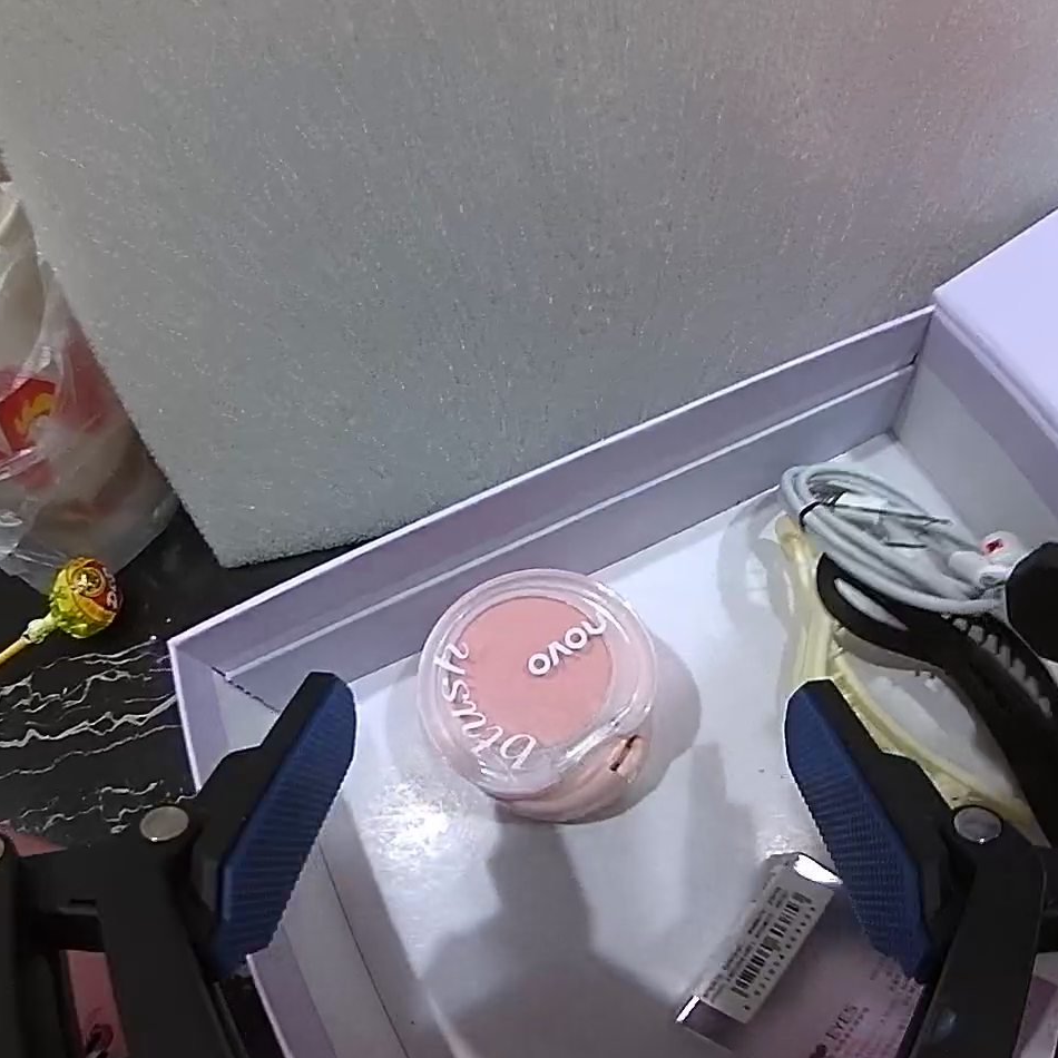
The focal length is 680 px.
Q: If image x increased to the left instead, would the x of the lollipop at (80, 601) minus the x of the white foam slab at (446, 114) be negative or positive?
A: Positive
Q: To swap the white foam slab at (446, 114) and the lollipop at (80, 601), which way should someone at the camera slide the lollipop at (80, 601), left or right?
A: Right
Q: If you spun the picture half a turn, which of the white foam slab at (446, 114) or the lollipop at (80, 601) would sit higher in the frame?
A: The lollipop
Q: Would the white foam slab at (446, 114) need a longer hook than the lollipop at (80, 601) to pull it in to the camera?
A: No
